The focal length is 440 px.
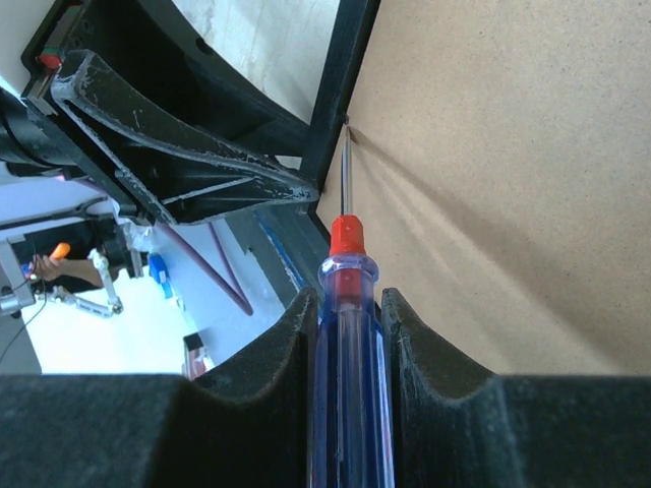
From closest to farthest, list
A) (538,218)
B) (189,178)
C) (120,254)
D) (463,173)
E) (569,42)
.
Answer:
(569,42) < (538,218) < (463,173) < (189,178) < (120,254)

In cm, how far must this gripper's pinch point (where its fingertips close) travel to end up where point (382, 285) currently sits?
7.7

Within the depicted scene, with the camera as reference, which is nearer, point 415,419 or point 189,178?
point 415,419

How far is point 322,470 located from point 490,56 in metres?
0.126

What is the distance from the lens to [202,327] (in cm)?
74.5

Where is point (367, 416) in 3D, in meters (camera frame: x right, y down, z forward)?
(0.010, 0.042, 0.106)

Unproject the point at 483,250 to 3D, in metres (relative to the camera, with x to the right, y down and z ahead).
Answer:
(0.058, 0.002, 0.159)

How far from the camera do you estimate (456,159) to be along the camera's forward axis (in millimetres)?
158

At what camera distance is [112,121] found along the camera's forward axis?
17.9 cm

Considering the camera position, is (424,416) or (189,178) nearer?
(424,416)

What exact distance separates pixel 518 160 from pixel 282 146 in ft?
0.471

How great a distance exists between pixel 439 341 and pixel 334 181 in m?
0.150

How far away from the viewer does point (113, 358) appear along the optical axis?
2.784 meters

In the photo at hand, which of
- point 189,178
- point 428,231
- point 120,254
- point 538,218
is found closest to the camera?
point 538,218

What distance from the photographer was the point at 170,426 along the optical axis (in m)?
0.036

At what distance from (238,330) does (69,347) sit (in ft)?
8.730

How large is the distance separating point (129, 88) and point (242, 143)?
0.242 ft

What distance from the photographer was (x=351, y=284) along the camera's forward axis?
0.462ft

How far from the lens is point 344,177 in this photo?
22.0cm

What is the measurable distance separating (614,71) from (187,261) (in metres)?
0.662

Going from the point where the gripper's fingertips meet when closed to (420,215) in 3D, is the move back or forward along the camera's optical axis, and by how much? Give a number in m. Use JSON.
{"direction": "forward", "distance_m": 0.034}

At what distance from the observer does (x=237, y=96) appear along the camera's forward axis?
0.225 metres

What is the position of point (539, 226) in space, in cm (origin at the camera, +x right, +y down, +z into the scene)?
(6.8, -0.6, 13.5)

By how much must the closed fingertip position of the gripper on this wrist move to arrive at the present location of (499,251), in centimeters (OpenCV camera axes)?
(5.3, -1.5, 0.4)

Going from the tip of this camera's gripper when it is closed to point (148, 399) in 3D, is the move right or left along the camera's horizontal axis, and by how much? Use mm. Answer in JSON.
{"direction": "left", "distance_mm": 23}

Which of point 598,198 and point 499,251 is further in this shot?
point 499,251

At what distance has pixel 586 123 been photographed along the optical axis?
11.4cm
